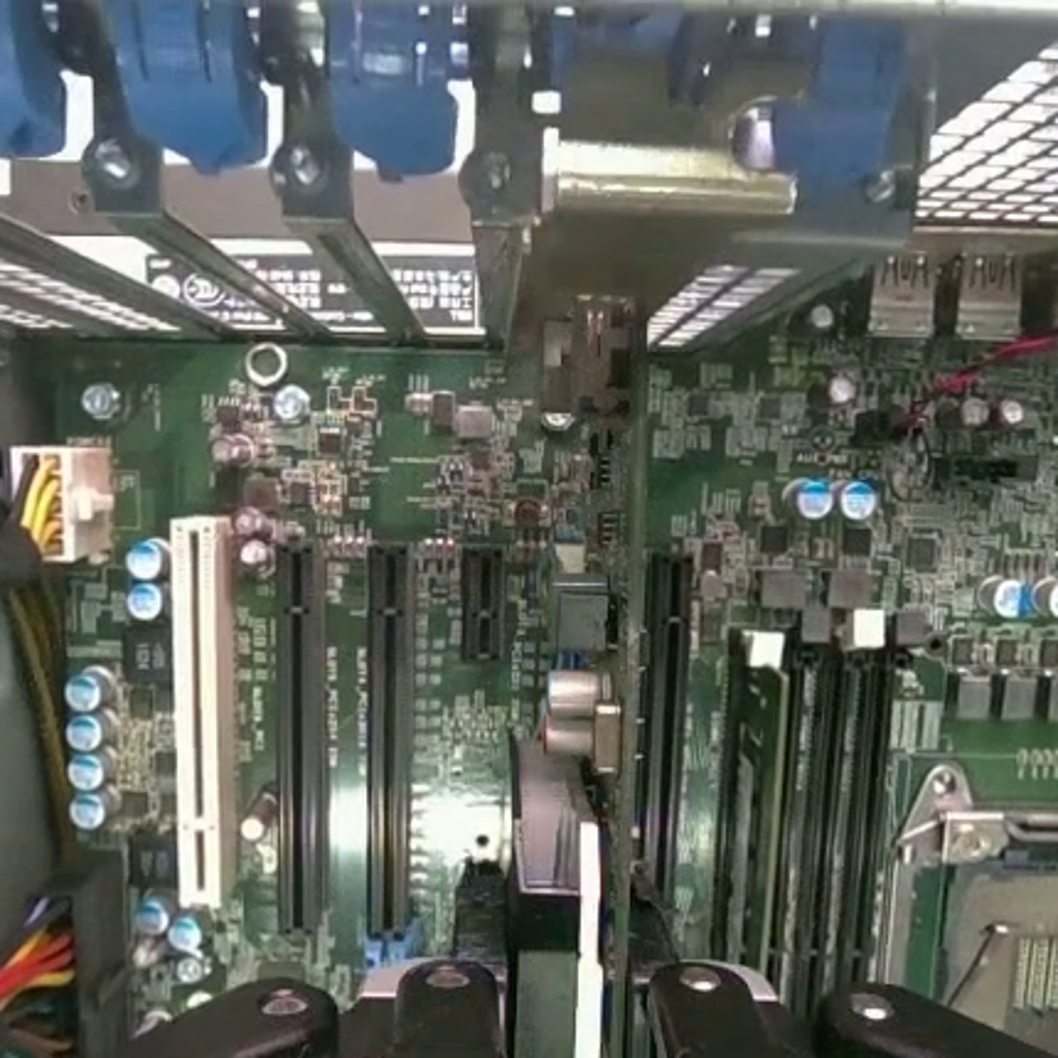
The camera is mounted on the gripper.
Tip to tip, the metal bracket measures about 0.025 metres.
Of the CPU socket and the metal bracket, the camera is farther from the CPU socket.
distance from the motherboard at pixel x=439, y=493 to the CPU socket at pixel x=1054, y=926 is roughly 0.177 metres
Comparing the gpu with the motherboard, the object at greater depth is the motherboard.
